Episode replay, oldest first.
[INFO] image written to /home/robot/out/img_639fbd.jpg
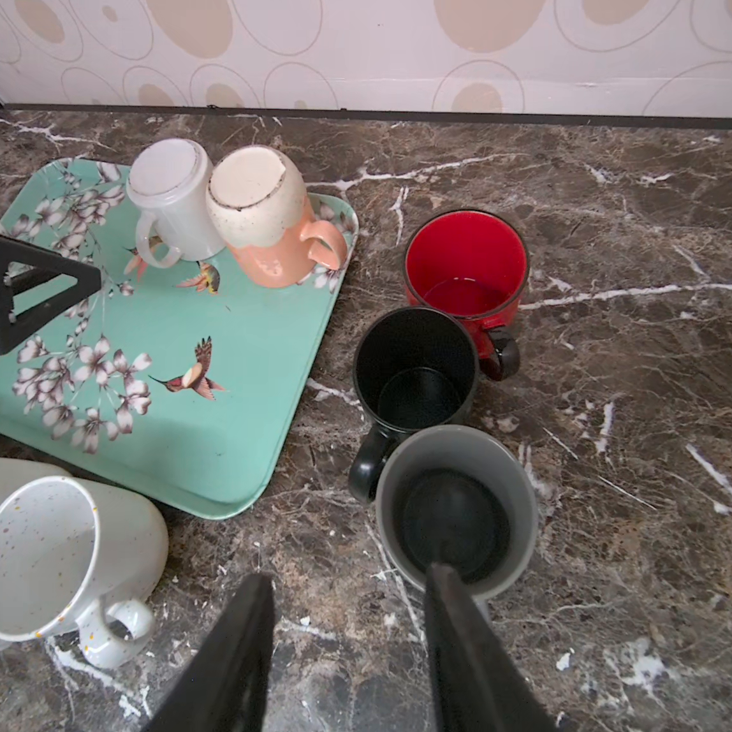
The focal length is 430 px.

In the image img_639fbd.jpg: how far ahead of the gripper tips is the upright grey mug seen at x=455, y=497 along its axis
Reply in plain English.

Ignoring sideways offset, the upright grey mug seen at x=455, y=497 is ahead of the fingertips along the gripper's axis by 17.1 cm.

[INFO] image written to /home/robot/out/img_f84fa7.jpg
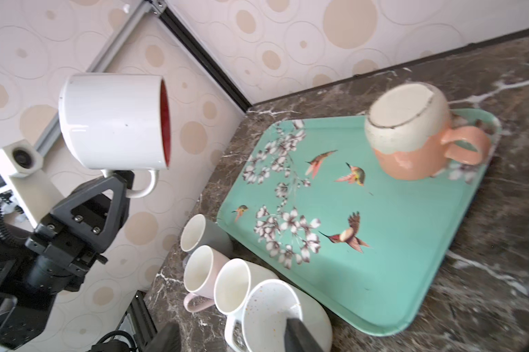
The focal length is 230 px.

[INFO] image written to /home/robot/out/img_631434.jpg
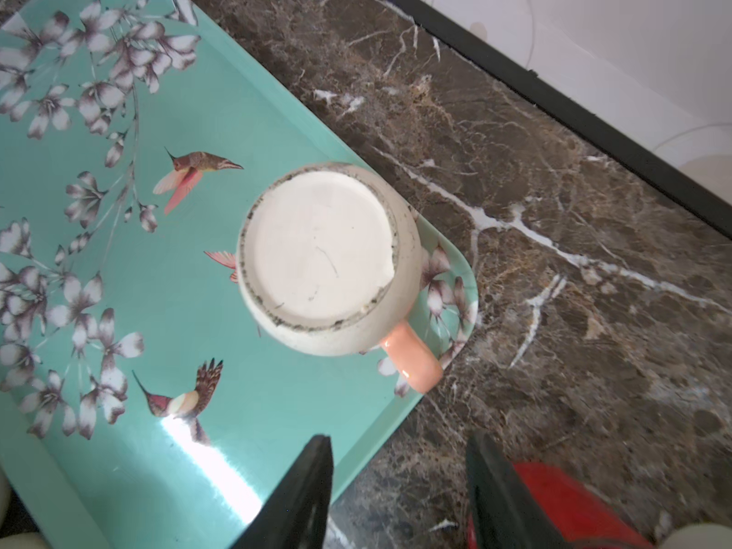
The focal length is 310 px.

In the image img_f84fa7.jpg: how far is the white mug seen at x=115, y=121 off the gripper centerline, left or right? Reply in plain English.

To be in line with the white mug seen at x=115, y=121, the fingertips should slide 9.8 cm to the left.

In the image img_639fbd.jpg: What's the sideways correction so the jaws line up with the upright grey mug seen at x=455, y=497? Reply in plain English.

The left-right offset of the upright grey mug seen at x=455, y=497 with respect to the end effector is 8.1 cm to the right.

